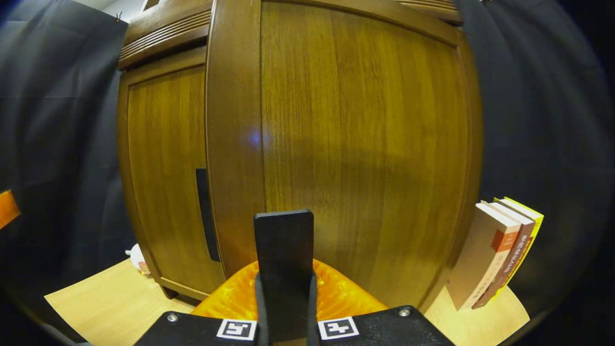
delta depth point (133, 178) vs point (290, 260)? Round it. about 21 cm
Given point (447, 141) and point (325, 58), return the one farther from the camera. point (447, 141)
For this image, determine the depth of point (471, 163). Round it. about 22 cm
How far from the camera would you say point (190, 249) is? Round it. about 34 cm
